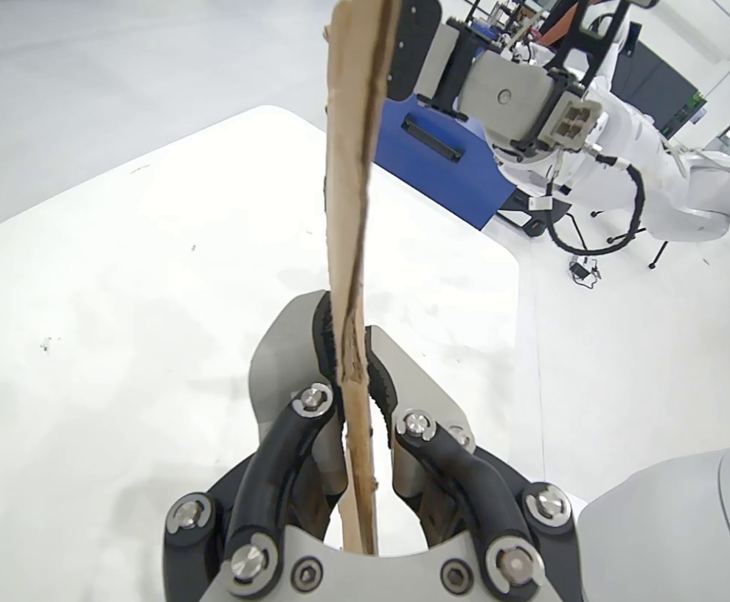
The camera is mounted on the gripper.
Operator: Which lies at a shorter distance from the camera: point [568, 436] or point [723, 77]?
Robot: point [568, 436]
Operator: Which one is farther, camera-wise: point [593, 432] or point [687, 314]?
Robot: point [687, 314]
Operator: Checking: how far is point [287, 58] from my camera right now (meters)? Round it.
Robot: 2.8
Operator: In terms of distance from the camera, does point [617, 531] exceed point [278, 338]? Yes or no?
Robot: yes
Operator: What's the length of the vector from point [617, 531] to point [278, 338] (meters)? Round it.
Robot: 0.5
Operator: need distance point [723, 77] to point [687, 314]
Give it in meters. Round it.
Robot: 4.1
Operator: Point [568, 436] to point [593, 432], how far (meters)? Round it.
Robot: 0.2
